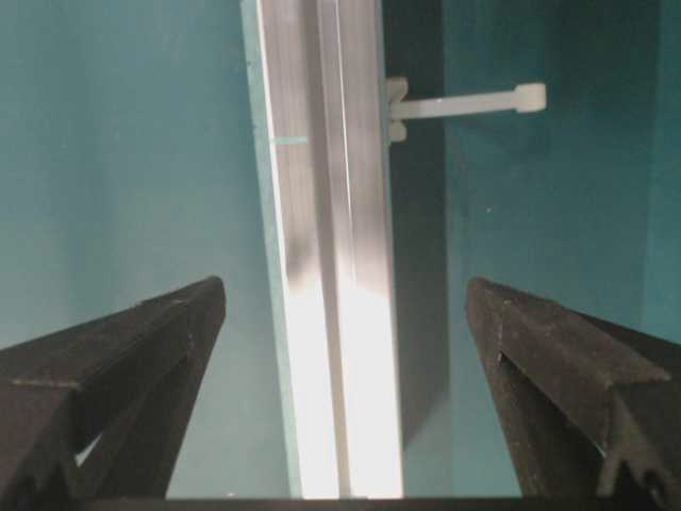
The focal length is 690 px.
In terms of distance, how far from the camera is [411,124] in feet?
0.733

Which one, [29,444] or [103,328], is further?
[103,328]

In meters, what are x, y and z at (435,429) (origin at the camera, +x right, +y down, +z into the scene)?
(0.037, 0.062, 0.260)

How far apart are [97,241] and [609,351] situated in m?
0.182

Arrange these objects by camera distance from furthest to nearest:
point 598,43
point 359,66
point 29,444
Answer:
point 598,43 → point 359,66 → point 29,444

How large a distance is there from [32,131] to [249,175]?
0.070 m

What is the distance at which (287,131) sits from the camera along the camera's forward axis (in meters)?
0.168

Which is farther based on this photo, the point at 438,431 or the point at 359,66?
the point at 438,431

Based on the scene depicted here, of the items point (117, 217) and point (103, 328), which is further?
point (117, 217)

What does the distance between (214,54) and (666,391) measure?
17.2 cm

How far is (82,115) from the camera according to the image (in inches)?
8.67

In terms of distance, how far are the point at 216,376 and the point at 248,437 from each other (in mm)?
28

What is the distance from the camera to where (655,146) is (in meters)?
0.226

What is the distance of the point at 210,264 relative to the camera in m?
0.237

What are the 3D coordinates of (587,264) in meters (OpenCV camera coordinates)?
(0.087, 0.000, 0.239)

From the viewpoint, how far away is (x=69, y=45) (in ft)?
0.699

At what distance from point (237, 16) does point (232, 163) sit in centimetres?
4.5

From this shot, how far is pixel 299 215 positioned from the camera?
0.174 metres

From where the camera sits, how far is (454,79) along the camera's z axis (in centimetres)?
21.9

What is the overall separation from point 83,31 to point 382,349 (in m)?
0.133

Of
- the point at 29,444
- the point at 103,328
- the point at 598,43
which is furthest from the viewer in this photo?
the point at 598,43

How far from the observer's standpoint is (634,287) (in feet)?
0.795

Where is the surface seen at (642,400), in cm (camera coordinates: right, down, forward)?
(3.7, 1.6, 8.3)
